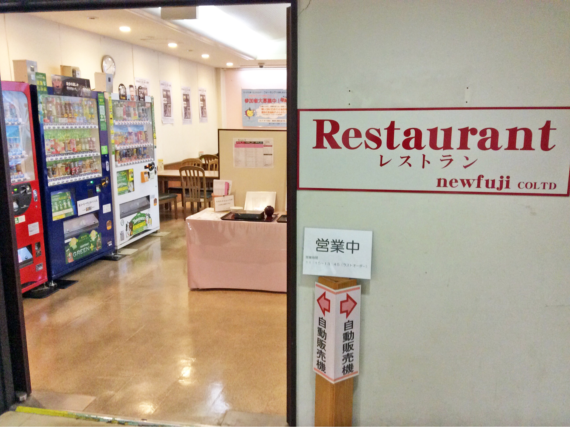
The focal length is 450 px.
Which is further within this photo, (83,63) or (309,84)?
(83,63)

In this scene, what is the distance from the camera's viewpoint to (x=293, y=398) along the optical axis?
2.09m

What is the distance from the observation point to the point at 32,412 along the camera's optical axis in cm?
231

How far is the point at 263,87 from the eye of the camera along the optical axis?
35.7 feet

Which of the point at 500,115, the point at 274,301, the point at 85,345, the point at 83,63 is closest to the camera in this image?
the point at 500,115

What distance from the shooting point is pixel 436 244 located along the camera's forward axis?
1.89 meters

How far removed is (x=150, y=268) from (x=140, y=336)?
1555 mm

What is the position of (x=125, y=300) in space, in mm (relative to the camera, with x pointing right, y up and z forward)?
(-1380, -752, 3897)

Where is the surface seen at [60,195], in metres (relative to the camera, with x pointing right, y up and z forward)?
(-2.11, 0.17, 4.24)

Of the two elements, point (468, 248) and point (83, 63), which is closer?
point (468, 248)

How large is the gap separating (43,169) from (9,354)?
2126 millimetres

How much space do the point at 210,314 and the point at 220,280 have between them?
51 centimetres

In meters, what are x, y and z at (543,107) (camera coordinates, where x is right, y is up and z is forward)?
(0.99, 0.41, 1.73)

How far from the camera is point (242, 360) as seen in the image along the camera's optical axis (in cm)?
290

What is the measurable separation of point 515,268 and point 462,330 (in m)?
0.34

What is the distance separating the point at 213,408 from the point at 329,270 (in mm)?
1084

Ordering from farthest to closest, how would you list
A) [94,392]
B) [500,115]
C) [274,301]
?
[274,301] → [94,392] → [500,115]

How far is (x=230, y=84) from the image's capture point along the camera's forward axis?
1092cm

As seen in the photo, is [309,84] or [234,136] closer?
[309,84]

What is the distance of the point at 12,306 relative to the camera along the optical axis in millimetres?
2344

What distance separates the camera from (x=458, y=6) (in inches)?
67.7

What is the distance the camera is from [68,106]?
431 cm

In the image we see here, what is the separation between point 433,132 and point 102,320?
2.87 metres
